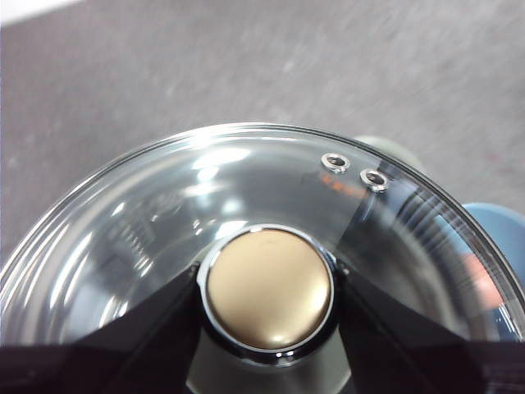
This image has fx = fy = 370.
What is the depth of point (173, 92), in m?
0.44
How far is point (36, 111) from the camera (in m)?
0.42
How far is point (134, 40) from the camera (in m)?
0.48
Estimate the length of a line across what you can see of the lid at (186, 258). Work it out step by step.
Physical size ≈ 21.5 cm
Edge pixels: (11, 258), (503, 258)
Apparent size = 503 - 11 = 492 px
